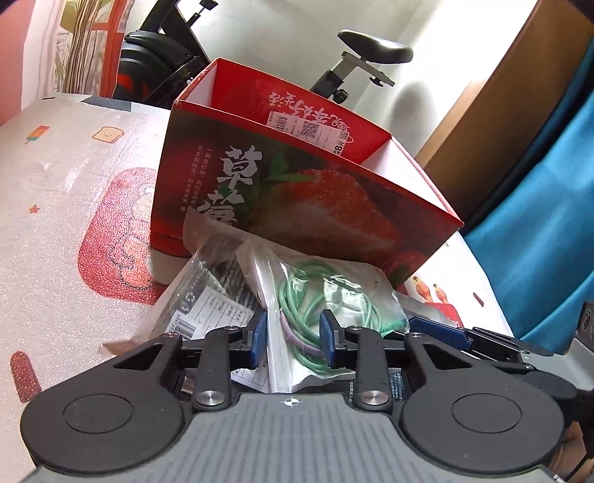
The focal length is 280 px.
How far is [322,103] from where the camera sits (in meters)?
0.372

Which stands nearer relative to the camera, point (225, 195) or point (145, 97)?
point (225, 195)

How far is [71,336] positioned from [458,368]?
22.2 cm

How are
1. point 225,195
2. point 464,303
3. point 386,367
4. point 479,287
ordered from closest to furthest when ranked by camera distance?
point 386,367, point 225,195, point 464,303, point 479,287

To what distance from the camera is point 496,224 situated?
0.541 metres

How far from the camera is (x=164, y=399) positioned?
53 millimetres

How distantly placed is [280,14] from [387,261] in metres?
1.041

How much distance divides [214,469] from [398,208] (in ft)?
0.812

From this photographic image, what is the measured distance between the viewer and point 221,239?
0.197 m

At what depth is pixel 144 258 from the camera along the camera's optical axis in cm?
21.6

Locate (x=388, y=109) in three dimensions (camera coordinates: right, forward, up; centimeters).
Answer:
(35.0, 88.6, 52.1)

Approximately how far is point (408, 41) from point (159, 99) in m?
0.953

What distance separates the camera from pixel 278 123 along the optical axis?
1.266 feet

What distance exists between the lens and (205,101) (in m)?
0.287

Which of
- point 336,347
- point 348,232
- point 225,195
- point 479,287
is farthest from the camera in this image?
point 479,287

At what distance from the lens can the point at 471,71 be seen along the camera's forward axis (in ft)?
1.737

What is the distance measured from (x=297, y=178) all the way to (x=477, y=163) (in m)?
0.733

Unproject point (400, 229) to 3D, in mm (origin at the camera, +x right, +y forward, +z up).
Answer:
(108, 264, 21)

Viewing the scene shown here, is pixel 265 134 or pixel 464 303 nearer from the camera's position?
pixel 265 134

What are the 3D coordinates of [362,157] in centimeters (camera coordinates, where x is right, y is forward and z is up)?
(11.7, 44.4, 15.8)

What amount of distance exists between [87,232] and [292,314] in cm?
19.8

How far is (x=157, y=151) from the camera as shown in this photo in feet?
1.056
